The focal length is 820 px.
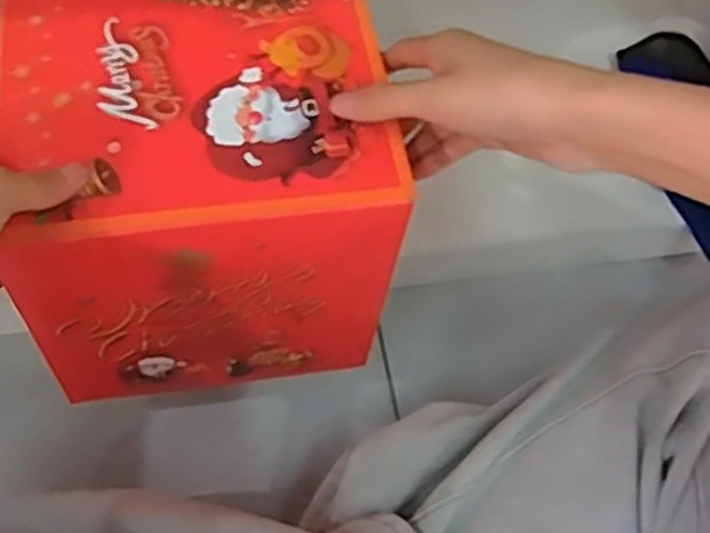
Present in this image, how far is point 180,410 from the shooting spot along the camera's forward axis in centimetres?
61.2

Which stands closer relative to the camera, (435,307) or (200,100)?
(200,100)

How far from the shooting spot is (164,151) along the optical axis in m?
0.39

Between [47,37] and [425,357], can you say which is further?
[425,357]

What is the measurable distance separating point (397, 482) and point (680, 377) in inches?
7.12

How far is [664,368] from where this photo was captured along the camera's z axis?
0.46 m

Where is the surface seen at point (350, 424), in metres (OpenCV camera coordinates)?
(-0.004, 0.120, 0.637)

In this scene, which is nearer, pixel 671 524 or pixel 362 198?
pixel 362 198

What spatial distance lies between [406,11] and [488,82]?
463mm

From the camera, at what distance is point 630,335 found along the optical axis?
1.584 feet

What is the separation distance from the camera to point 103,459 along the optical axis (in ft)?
1.96

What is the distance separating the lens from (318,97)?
415 mm

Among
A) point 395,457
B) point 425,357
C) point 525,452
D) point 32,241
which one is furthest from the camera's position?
point 425,357

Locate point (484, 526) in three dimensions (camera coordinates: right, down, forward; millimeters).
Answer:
(71, 143, 469)

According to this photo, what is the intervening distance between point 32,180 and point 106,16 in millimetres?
126

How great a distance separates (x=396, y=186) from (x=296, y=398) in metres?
0.28

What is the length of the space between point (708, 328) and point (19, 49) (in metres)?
0.39

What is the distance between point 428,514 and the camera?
1.619 feet

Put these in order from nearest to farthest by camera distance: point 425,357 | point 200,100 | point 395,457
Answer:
1. point 200,100
2. point 395,457
3. point 425,357

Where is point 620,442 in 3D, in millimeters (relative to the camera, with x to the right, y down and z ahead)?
(142, 94, 459)

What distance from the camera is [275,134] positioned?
400mm

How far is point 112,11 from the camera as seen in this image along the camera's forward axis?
0.43 meters

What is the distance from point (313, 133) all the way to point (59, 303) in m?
0.16
